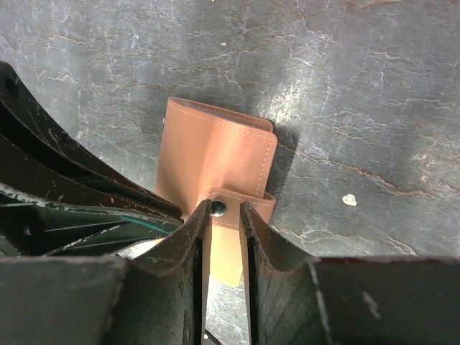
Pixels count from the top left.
Question: What lateral offset separates the tan holder near (218, 151) from the gripper's fingertips (m)?
Answer: 0.003 meters to the left

Question: How far to go forward till I'm level with the tan holder near (218, 151) (m)?
Answer: approx. 0.028 meters

